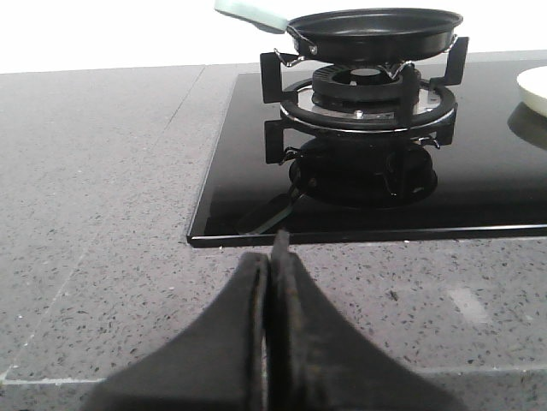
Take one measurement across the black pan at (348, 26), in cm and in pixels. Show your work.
Real size ≈ 13.9 cm
Edges: (294, 38), (453, 34)
Apparent size = √((453 - 294)² + (38 - 34)²) = 159 px
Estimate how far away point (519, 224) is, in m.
0.247
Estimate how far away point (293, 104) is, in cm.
42.7
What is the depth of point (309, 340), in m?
0.073
